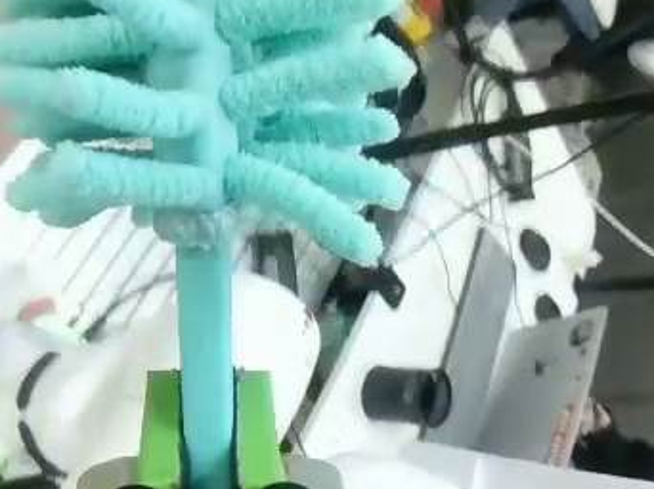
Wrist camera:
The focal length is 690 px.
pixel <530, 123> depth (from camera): 64.5 cm
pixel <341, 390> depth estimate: 93.2 cm
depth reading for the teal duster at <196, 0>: 9.9 cm
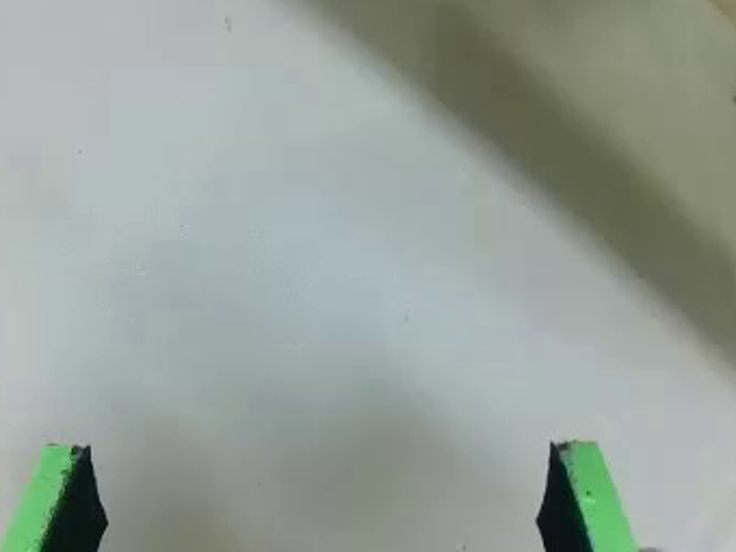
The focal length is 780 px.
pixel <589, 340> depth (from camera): 26.5 cm
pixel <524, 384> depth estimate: 25.9 cm
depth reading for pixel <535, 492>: 25.8 cm
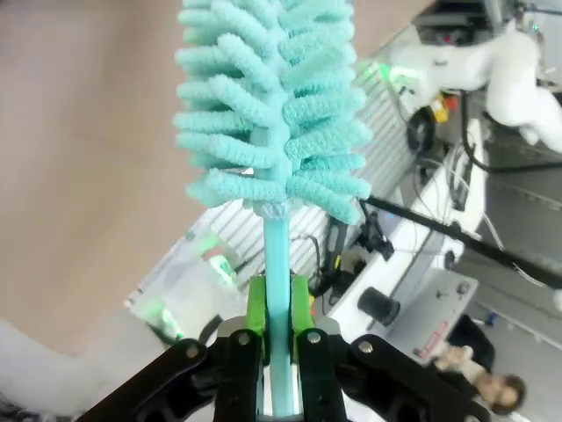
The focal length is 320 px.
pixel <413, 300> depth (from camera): 108.5 cm
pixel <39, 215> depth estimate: 31.9 cm
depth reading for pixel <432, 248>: 105.4 cm
